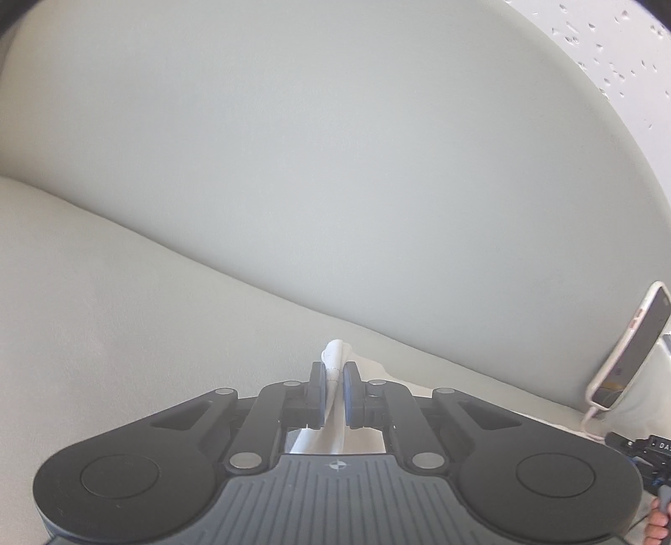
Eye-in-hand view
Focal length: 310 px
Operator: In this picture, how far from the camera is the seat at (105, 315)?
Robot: About 146 mm from the camera.
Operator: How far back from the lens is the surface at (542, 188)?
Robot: It's about 208 mm away.
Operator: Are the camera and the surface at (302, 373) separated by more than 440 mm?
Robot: Nope
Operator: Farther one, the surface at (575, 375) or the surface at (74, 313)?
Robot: The surface at (575, 375) sits farther back.
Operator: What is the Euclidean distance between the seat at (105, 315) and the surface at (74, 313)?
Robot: I'd say 23 mm.
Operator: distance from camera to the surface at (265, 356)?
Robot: Looks like 178 mm.
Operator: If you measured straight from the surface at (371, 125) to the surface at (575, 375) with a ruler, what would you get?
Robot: It comes to 361 mm.
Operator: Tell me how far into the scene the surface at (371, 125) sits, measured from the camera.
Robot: Roughly 194 mm from the viewpoint.
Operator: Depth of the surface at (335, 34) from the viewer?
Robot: Estimated at 162 mm.
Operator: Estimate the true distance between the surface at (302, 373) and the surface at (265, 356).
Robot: About 24 mm.
